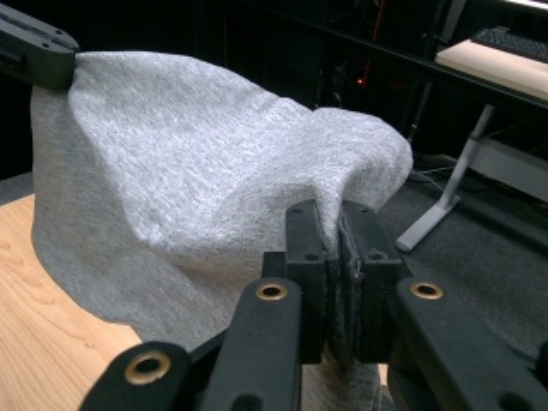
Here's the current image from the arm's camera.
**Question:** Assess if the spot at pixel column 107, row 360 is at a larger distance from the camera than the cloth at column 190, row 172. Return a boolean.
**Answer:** True

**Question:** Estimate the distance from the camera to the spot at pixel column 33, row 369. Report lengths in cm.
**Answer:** 37.3cm

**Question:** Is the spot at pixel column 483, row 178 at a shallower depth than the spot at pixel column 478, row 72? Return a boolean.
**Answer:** False

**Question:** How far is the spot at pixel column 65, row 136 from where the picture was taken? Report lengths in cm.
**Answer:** 19.8cm

